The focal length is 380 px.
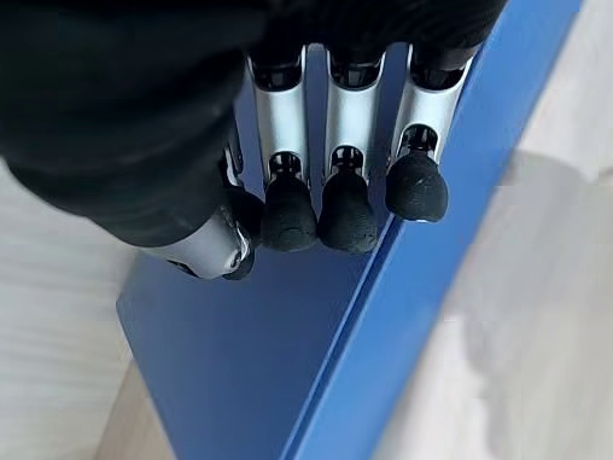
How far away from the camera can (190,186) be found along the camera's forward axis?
66 mm

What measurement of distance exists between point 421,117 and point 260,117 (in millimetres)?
47

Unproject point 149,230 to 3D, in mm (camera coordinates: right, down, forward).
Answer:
(-30, 0, 71)

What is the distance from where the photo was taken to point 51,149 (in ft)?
0.155

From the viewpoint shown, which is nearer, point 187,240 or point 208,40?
point 208,40

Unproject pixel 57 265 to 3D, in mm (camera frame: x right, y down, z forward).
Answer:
(-195, 27, 282)

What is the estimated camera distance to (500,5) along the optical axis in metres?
0.068

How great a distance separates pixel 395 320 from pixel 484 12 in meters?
0.109

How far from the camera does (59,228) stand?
11.05 inches

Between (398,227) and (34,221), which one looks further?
(34,221)

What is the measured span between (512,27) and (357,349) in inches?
4.87

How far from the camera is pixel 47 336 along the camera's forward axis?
0.923ft

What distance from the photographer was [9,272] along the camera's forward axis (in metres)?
0.262

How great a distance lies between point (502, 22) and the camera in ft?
0.441

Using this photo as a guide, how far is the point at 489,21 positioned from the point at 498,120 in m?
0.101

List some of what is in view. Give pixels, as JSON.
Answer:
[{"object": "folder", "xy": [255, 383]}]

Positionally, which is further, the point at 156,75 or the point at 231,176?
the point at 231,176

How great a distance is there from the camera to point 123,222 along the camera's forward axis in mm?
65
